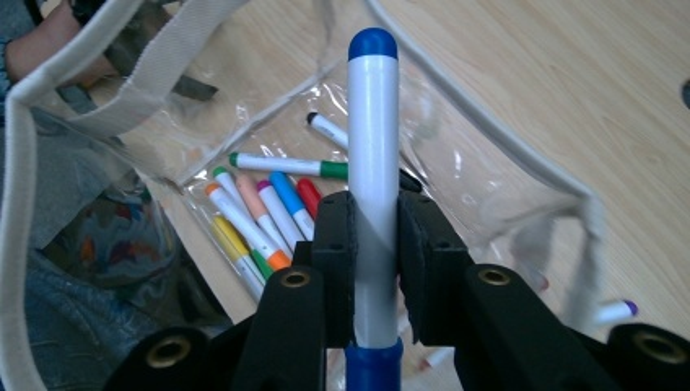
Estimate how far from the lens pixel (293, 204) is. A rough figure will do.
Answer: 0.33 meters
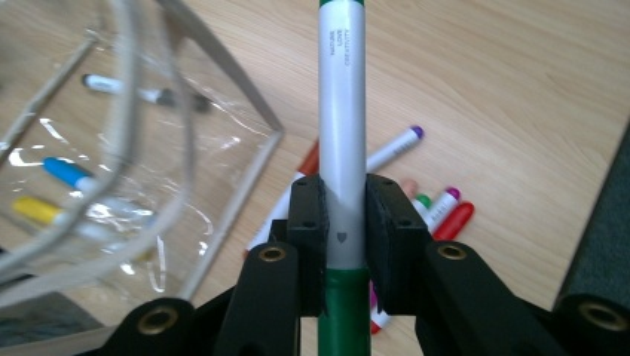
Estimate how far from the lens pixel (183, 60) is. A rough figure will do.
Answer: 0.34 meters
